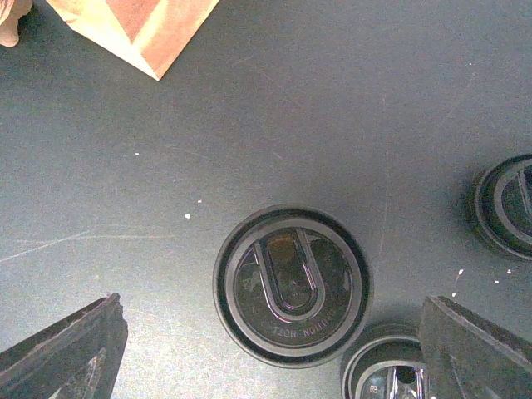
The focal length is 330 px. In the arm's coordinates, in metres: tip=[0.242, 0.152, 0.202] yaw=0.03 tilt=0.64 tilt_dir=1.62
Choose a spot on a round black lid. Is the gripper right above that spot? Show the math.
Round black lid: at (294, 284)
Spot straight below the gripper: (274, 292)
Gap right in the image: about 0.011 m
Gap up in the image: about 0.004 m
Image right, in the arm's axes = (cos(yaw), sin(yaw)) = (cos(0.03), sin(0.03)) = (1.000, 0.030)
Image up, in the arm's axes = (-sin(yaw), cos(yaw)) = (-0.030, 1.000)
Move = gap right * image right + gap up * image up = 0.011 * (1.000, 0.030) + 0.004 * (-0.030, 1.000) = (0.011, 0.004) m
New position = tip + move = (0.242, 0.152) + (0.011, 0.004) = (0.253, 0.156) m
Length of the move = sqrt(0.011^2 + 0.004^2) = 0.012 m
Lined up (within 0.02 m)? 0.012 < 0.02, so yes
